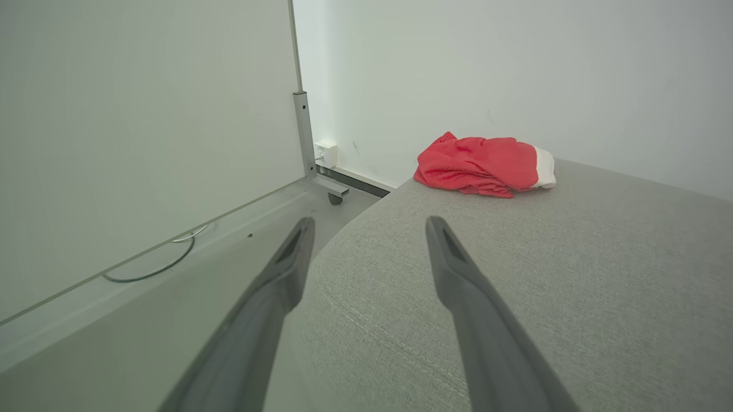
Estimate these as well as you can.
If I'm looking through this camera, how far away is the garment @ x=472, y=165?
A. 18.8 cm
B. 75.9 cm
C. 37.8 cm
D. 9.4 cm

C. 37.8 cm

